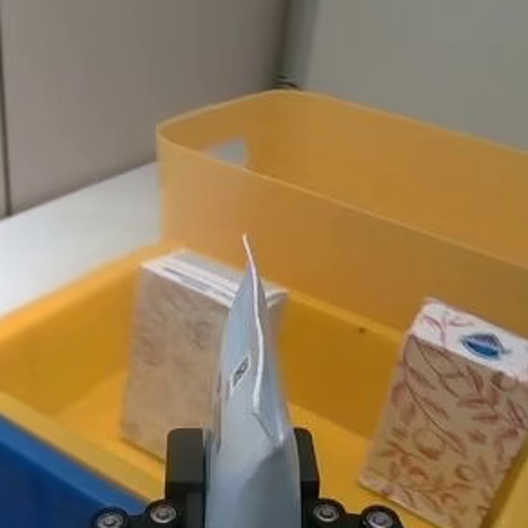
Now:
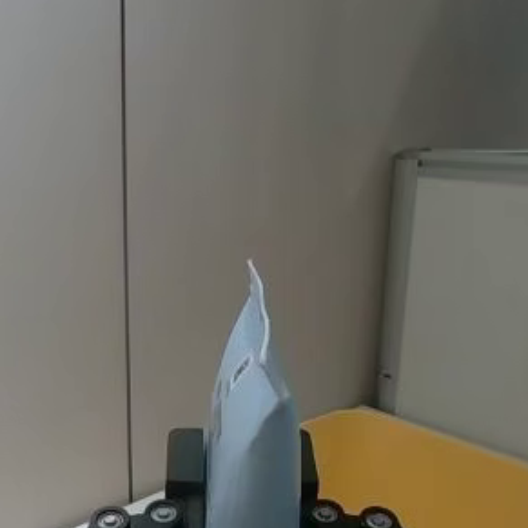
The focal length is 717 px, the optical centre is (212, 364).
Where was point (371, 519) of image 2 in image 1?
on the gripper
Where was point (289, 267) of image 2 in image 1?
out of view
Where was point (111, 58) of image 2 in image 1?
out of view
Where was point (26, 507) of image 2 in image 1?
out of view
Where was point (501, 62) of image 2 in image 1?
out of view
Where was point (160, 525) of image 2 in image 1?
on the gripper
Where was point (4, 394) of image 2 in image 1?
out of view
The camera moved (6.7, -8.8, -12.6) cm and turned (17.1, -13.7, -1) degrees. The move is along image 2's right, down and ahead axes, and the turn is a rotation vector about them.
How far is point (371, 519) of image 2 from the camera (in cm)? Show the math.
Same point in image 1: it moves with the camera, so can't triangulate
Estimated depth ≈ 15.4 cm
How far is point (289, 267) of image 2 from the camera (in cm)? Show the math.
Same point in image 1: out of view, so can't triangulate
Estimated depth ≈ 85.5 cm
